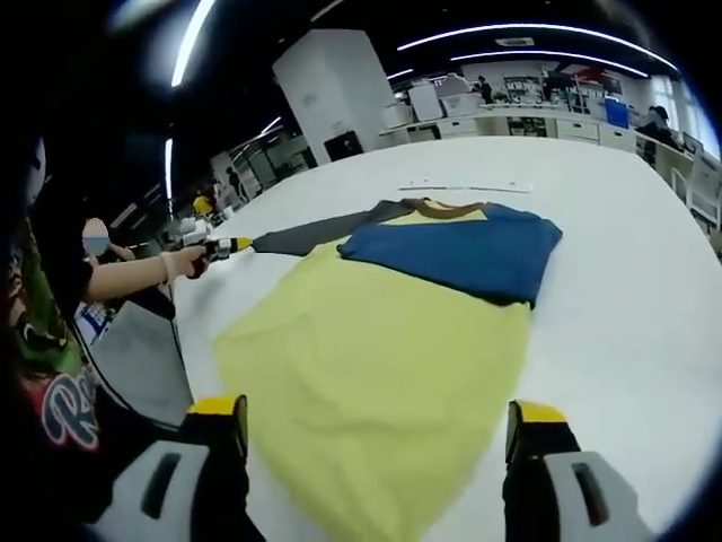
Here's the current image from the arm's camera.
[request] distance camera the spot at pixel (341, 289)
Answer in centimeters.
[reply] 29.6 cm
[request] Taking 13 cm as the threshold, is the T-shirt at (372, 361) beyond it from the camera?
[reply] Yes
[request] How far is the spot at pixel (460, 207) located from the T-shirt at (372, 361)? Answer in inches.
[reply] 10.3 in
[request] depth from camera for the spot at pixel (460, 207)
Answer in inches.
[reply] 12.9 in
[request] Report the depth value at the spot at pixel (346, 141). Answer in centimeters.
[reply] 232.8 cm
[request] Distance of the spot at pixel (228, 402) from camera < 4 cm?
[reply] No
